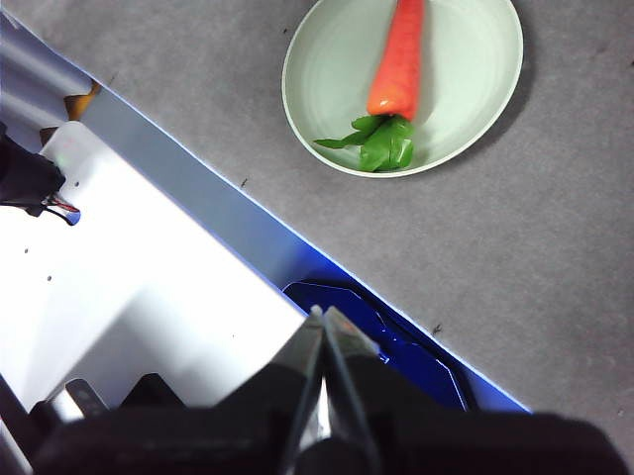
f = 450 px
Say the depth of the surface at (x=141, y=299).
Somewhere near 431 mm.
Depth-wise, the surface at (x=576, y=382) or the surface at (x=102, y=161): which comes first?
The surface at (x=576, y=382), by the look of it.
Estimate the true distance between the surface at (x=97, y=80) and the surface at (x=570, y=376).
It's about 547 mm.
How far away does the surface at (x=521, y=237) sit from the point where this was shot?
Roughly 335 mm.
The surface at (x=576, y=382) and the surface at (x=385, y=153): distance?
Estimated: 213 mm.
